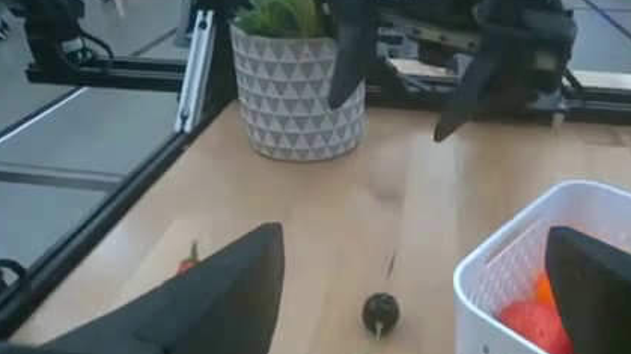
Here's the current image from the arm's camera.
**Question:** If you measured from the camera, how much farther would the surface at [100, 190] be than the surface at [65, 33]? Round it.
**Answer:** I'd say 147 centimetres.

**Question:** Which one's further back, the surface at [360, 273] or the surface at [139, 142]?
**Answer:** My answer is the surface at [139, 142].

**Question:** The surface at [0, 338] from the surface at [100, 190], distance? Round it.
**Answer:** Approximately 197 centimetres.

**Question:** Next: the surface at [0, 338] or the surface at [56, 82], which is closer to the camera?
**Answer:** That's the surface at [0, 338].

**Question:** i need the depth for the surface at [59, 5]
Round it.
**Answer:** I'd say 68 centimetres.

